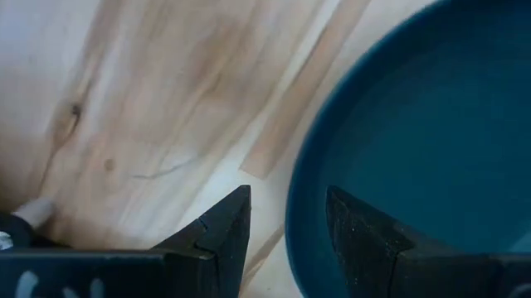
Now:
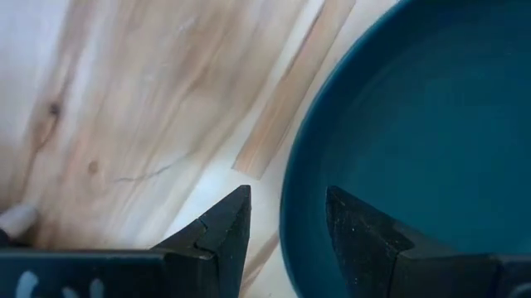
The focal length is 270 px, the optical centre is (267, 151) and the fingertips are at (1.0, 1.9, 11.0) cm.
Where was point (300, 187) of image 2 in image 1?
[303, 187]
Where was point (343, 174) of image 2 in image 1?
[346, 174]
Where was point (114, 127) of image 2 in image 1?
[133, 127]
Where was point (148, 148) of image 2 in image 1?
[163, 148]
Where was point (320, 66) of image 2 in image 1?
[324, 77]
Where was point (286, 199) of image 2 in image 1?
[292, 198]
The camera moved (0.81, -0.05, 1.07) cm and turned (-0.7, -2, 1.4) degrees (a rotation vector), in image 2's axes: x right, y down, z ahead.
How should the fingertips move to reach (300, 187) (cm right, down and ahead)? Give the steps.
Same point in image 1: (303, 187)
Lens distortion: small, but there's too little parallax to triangulate reliably
Estimated depth ≈ 12.8 cm
Right of the camera = (x - centre x) · depth / focal length = (300 - 267) · 12.8 / 270 = 1.6 cm
Down from the camera = (y - centre y) · depth / focal length = (187 - 151) · 12.8 / 270 = 1.7 cm
Offset = (right, down, depth) - fingertips = (1.6, 1.7, 12.8) - (1.0, 1.9, 11.0) = (0.6, -0.2, 1.8) cm
Between the fingers? no
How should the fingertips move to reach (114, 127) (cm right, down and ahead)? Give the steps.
Same point in image 1: (133, 127)
Lens distortion: small
Corrected for the turn = (133, 127) rotated by (0.7, 2, -1.4) degrees = (144, 127)
Disparity in x = 144 - 114 = 30 px
Pixels from centre = 144 - 267 = -123 px
Depth = (focal length · move right - pixels from centre · move ahead) / disparity = (270 · 0.81 - (-123) · 1.07) / 30 = (218.7 - (-131.61)) / 30 = 350.31 / 30 = 11.7 cm
Right of the camera = (x - centre x) · depth / focal length = (114 - 267) · 11.7 / 270 = -6.6 cm
Down from the camera = (y - centre y) · depth / focal length = (127 - 151) · 11.7 / 270 = -1.0 cm
Offset = (right, down, depth) - fingertips = (-6.6, -1.0, 11.7) - (1.0, 1.9, 11.0) = (-7.6, -2.9, 0.7) cm
Between the fingers? no
